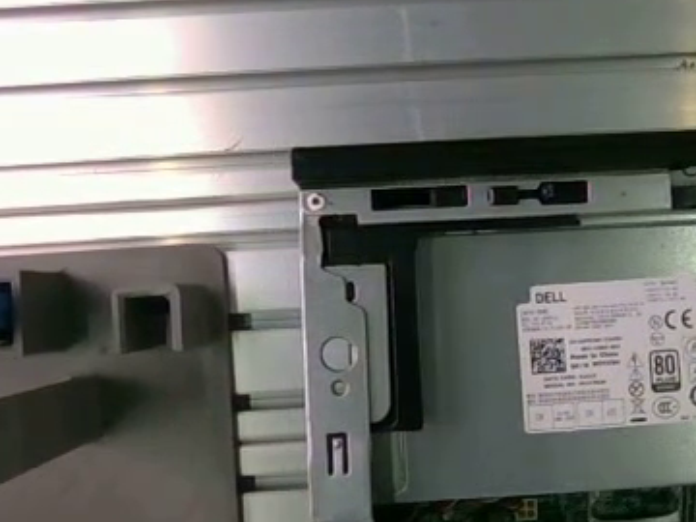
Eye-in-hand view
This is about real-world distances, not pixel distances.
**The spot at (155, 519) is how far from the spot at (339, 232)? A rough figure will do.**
0.23 meters

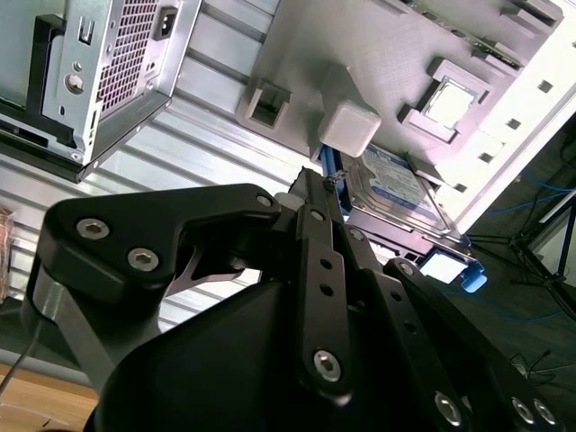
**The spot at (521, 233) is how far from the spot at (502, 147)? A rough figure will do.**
1.17 meters

